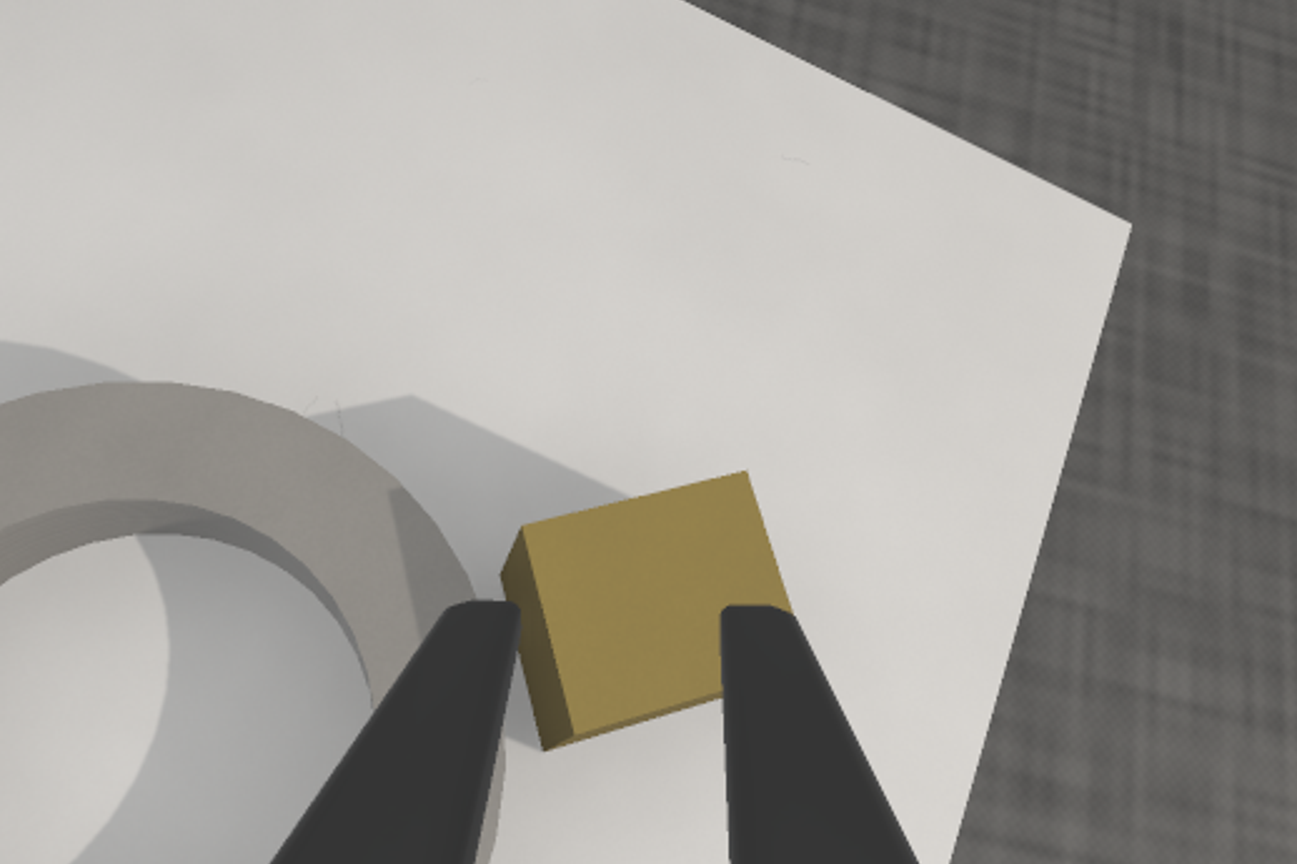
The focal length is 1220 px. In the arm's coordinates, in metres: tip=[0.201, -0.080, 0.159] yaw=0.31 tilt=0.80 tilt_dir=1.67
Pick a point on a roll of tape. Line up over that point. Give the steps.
Roll of tape: pixel (136, 484)
Going straight down, the gripper lands at: (500, 731)
Gap right in the image ≈ -0.061 m
Gap up in the image ≈ 0.032 m
Image right, in the arm's axes = (cos(yaw), sin(yaw)) = (cos(0.31), sin(0.31)) = (0.952, 0.305)
Image up, in the arm's axes = (-sin(yaw), cos(yaw)) = (-0.305, 0.952)
Move = gap right × image right + gap up × image up = -0.061 × (0.952, 0.305) + 0.032 × (-0.305, 0.952) = (-0.068, 0.012) m
Goal = tip + move = (0.201, -0.080) + (-0.068, 0.012) = (0.133, -0.068) m
Distance to move = √((-0.068)² + 0.012²) = 0.069 m
Already lined up (within 0.02 m)? 0.069 ≥ 0.02, so no
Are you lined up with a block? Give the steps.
Block: pixel (634, 604)
Going straight down, the gripper lands at: (500, 731)
Gap right in the image ≈ 0.015 m
Gap up in the image ≈ 0.015 m
Image right, in the arm's axes = (cos(yaw), sin(yaw)) = (cos(0.31), sin(0.31)) = (0.952, 0.305)
Image up, in the arm's axes = (-sin(yaw), cos(yaw)) = (-0.305, 0.952)
Move = gap right × image right + gap up × image up = 0.015 × (0.952, 0.305) + 0.015 × (-0.305, 0.952) = (0.010, 0.019) m
Goal = tip + move = (0.201, -0.080) + (0.010, 0.019) = (0.211, -0.061) m
Distance to move = √(0.010² + 0.019²) = 0.021 m
Lined up (within 0.02 m)? 0.021 ≥ 0.02, so no
